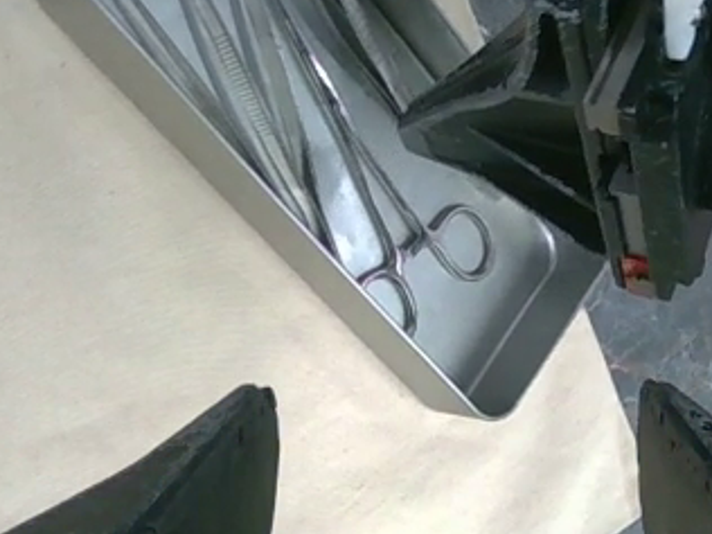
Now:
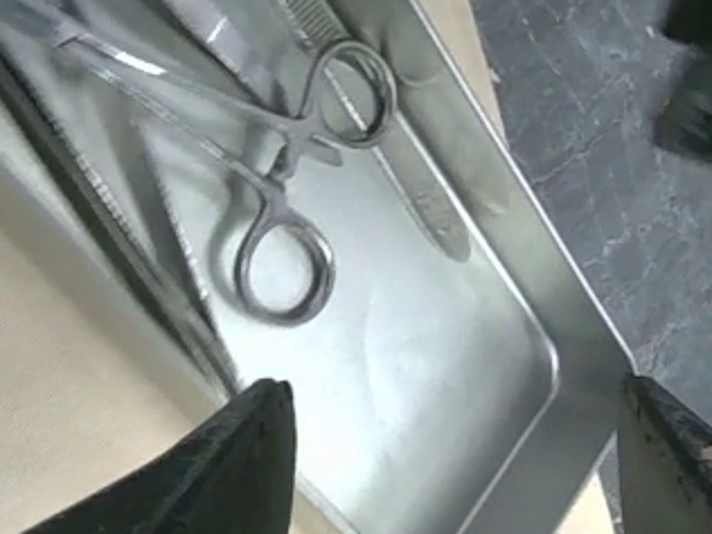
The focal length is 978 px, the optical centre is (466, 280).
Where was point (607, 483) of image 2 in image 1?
[594, 322]
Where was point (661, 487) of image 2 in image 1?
on the gripper
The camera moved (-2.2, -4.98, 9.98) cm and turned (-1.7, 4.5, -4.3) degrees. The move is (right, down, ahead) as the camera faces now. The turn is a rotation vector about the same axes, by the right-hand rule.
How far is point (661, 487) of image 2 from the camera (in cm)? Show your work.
In image 1: it moves with the camera, so can't triangulate
Depth ≈ 12.0 cm
